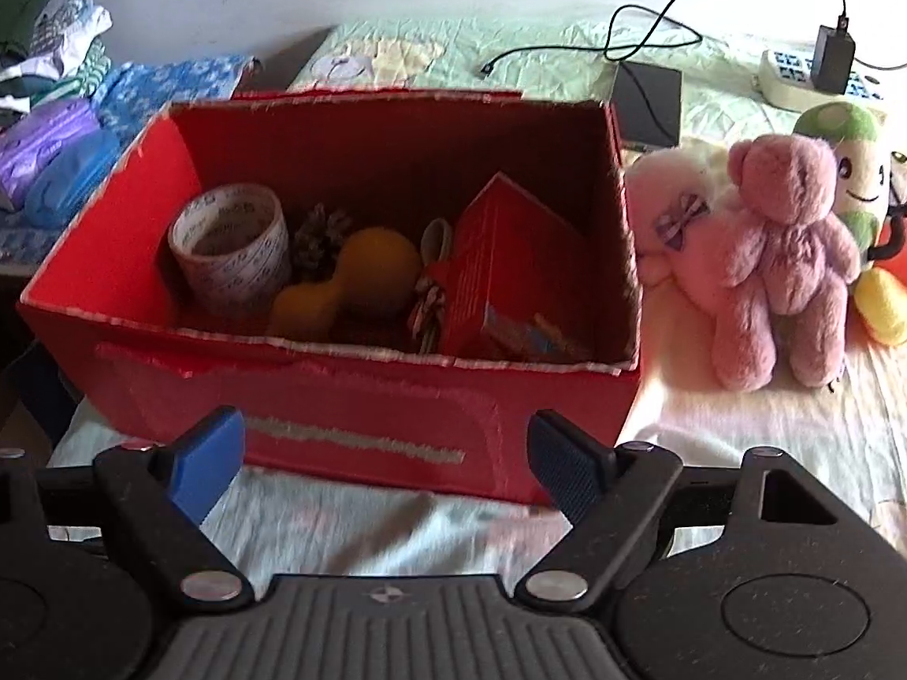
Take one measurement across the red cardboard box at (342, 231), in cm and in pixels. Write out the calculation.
Real size: about 22.2 cm
Opposite edges: (311, 474), (360, 92)
Size in pixels = sqrt((360 - 311)^2 + (474 - 92)^2) = 385 px
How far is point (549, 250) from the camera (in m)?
0.330
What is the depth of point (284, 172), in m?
0.399
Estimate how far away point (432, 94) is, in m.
0.336
